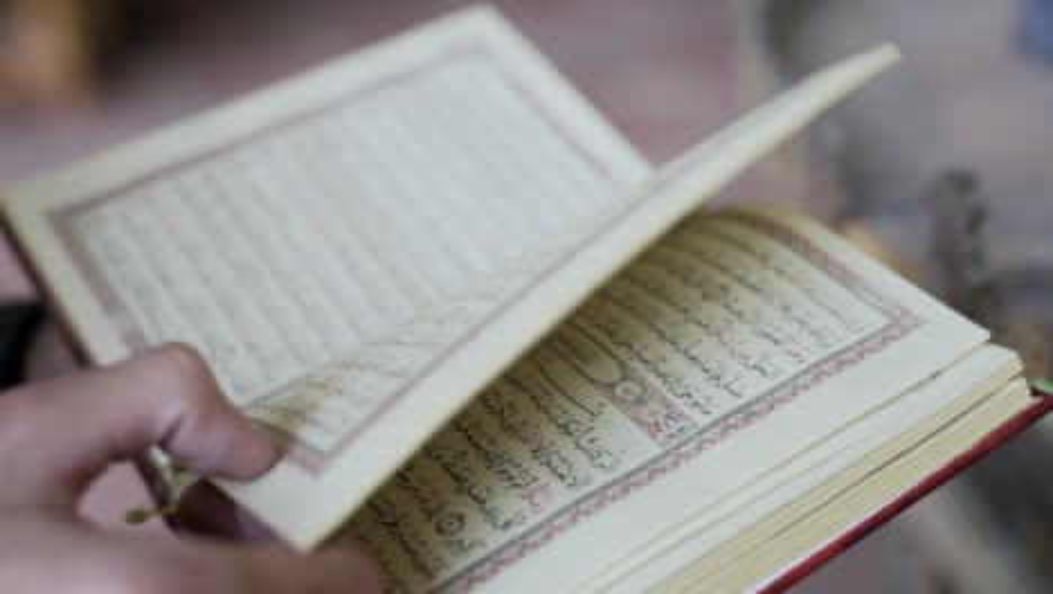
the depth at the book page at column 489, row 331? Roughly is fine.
Roughly 17 in
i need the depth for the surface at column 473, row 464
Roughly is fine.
Roughly 18 in
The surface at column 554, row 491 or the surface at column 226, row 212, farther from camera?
The surface at column 226, row 212
